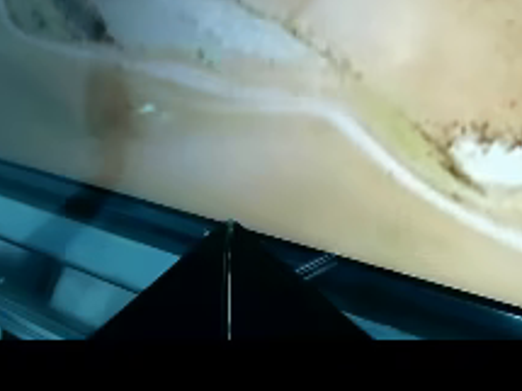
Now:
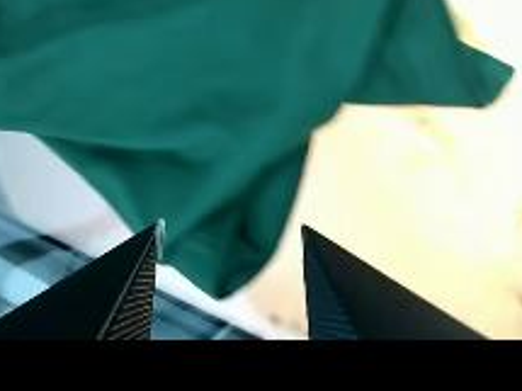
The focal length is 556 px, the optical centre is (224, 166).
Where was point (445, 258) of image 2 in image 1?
out of view
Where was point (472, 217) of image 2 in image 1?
out of view
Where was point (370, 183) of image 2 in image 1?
out of view
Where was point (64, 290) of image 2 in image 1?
on the gripper
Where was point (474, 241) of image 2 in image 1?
out of view
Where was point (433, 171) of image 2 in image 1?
out of view
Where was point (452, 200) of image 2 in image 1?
out of view
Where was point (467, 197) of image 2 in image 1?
out of view
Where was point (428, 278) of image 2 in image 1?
out of view
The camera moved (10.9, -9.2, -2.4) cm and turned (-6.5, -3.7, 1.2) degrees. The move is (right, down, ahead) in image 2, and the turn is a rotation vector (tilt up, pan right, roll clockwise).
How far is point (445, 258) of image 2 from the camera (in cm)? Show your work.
In image 1: out of view, so can't triangulate
Depth by eye ≈ 29.3 cm
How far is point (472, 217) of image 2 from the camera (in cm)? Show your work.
In image 1: out of view, so can't triangulate
Depth by eye ≈ 28.0 cm
